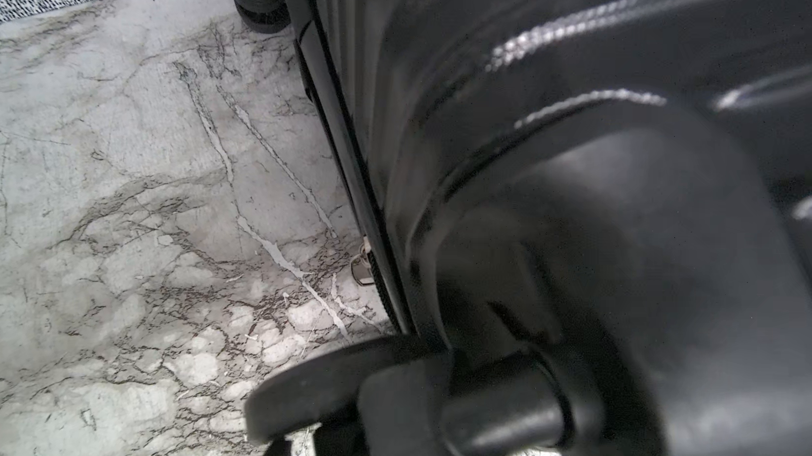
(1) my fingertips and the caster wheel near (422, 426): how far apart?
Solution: 45 mm from the fingertips.
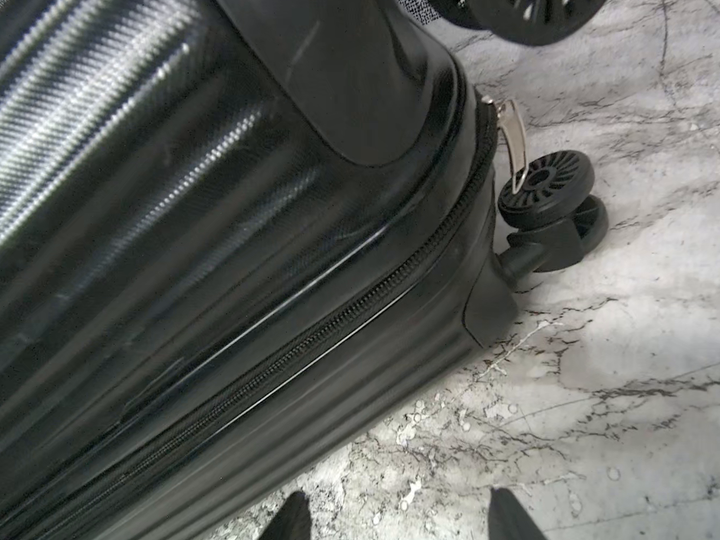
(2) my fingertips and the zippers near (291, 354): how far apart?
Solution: 69 mm from the fingertips.
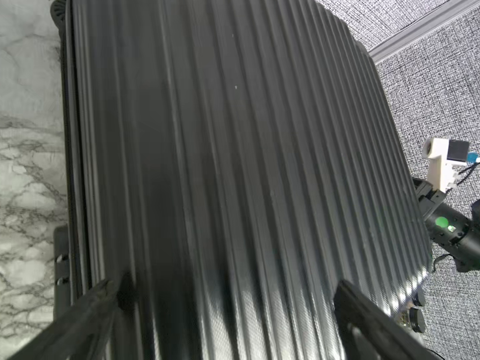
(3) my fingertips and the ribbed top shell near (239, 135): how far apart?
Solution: 75 mm from the fingertips.
